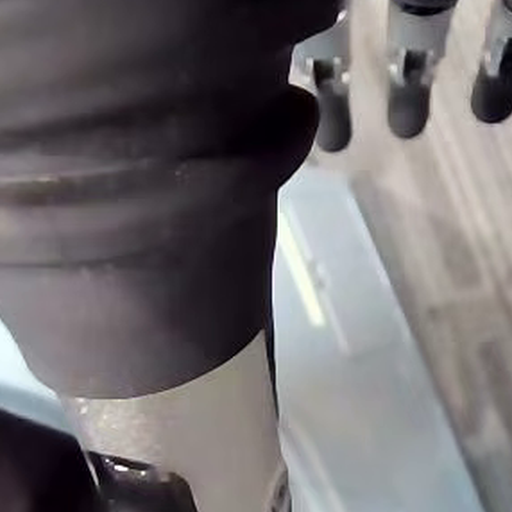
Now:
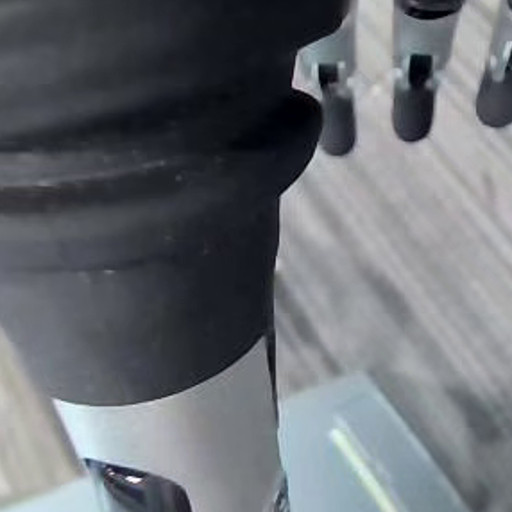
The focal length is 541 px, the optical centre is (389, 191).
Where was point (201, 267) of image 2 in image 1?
on the gripper
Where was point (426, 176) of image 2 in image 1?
out of view
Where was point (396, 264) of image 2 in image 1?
hidden
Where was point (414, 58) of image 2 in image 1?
on the gripper
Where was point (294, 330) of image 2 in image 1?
hidden
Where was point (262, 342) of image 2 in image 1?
on the gripper
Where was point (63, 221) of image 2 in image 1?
on the gripper
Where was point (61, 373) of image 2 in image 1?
on the gripper
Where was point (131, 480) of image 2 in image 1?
on the gripper
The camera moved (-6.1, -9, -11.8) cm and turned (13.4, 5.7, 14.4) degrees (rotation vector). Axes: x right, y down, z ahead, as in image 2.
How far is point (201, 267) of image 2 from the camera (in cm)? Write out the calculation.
Match in image 1: it moves with the camera, so can't triangulate
Depth ≈ 6.1 cm
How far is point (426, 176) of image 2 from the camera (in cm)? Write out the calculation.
Match in image 1: out of view, so can't triangulate
Depth ≈ 65.8 cm
